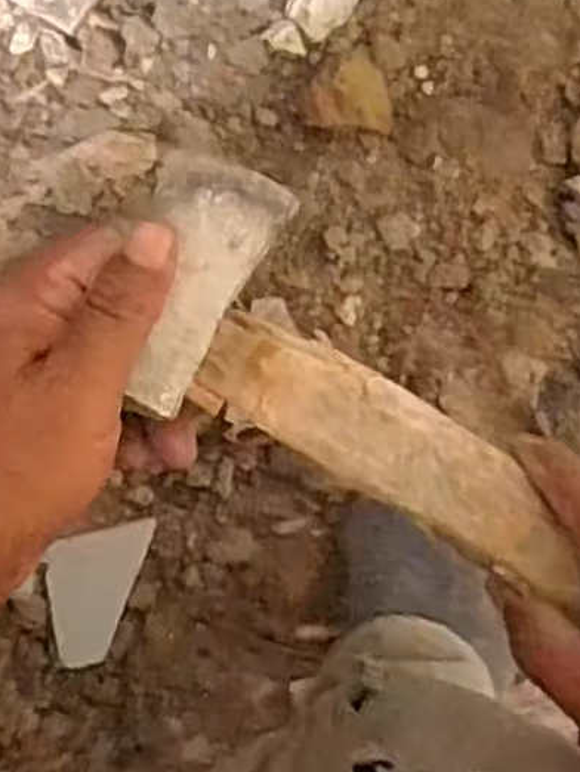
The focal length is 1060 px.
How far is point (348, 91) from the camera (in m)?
0.534
